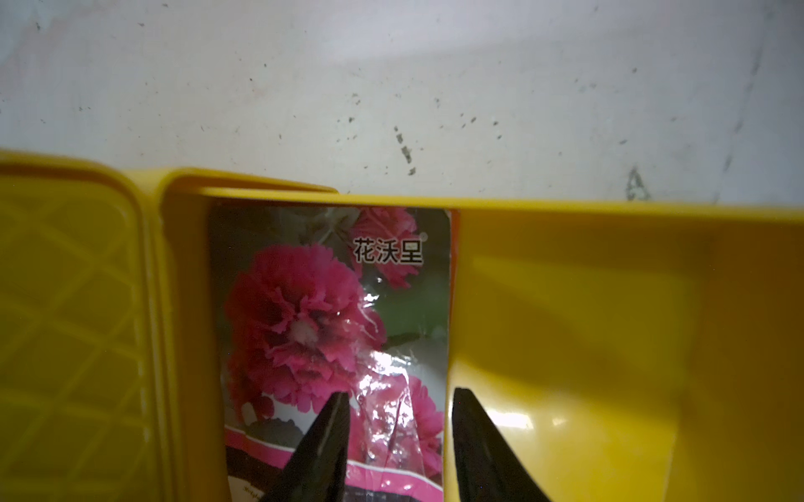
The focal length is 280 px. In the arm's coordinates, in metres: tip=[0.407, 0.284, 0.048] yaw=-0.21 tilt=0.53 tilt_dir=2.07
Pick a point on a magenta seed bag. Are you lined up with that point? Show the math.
Magenta seed bag: at (331, 281)
Where the gripper would land: (413, 383)
Offset right in the picture ≈ -0.032 m
Offset up in the picture ≈ 0.036 m
Picture right, in the arm's axes = (cos(yaw), sin(yaw)) = (cos(-0.21), sin(-0.21)) = (0.978, -0.208)
Picture up, in the arm's axes = (-sin(yaw), cos(yaw)) = (0.208, 0.978)
Move = offset right * picture right + offset up * picture up = -0.032 * (0.978, -0.208) + 0.036 * (0.208, 0.978) = (-0.024, 0.042) m
New position = tip + move = (0.407, 0.284) + (-0.024, 0.042) = (0.383, 0.326) m
Distance to move = sqrt((-0.024)^2 + 0.042^2) = 0.048 m
Lined up (within 0.02 m)? 0.048 >= 0.02, so no
